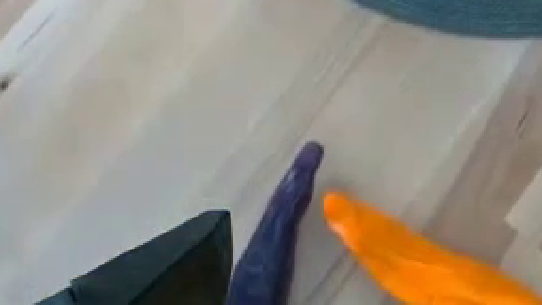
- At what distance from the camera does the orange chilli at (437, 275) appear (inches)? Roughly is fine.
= 11
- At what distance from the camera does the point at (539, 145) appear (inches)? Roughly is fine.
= 12
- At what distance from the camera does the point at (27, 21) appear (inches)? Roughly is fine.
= 13
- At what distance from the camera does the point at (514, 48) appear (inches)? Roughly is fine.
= 12
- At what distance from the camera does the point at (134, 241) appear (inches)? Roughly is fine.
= 13
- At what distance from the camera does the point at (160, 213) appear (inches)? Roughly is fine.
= 13
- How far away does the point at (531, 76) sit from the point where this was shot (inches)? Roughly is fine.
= 12
